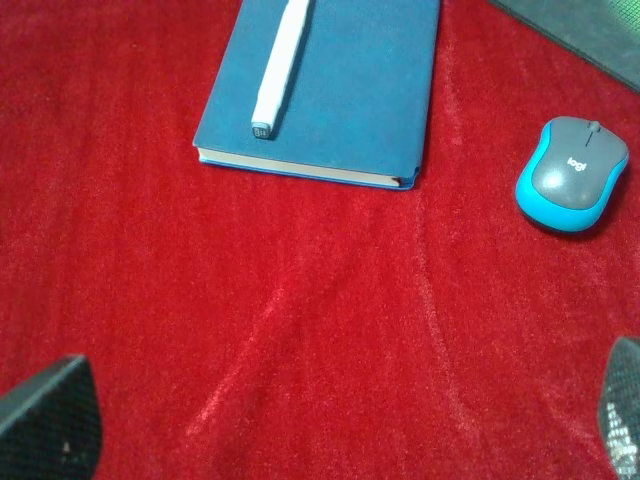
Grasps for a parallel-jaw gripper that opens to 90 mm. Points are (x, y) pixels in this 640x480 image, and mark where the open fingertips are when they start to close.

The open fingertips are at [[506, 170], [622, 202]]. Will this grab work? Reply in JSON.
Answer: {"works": true}

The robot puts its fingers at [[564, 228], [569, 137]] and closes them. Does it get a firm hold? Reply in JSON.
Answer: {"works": false, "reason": "too_narrow"}

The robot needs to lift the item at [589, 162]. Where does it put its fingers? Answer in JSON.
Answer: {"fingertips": [[512, 158], [624, 203]]}

